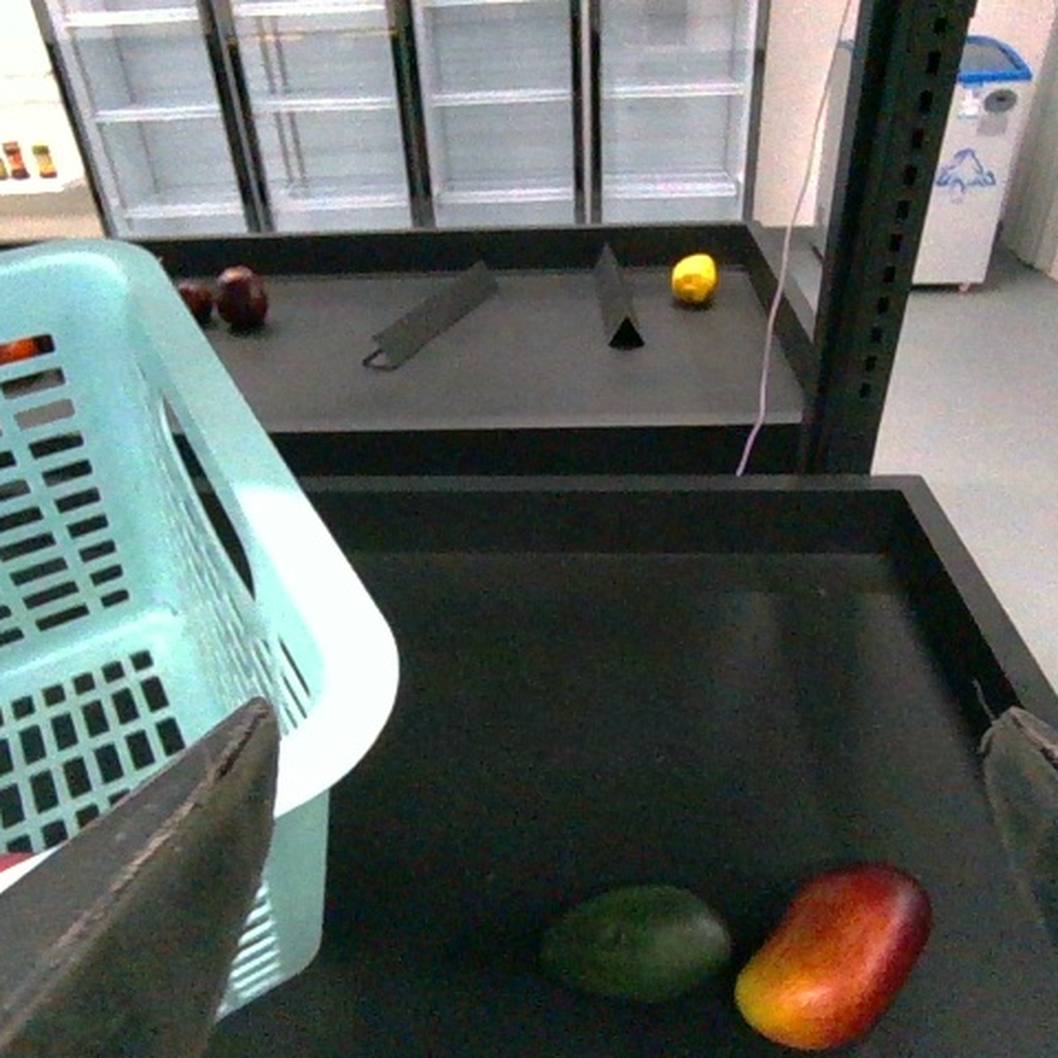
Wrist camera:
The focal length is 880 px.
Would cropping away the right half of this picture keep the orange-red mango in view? no
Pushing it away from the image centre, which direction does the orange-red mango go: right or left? right
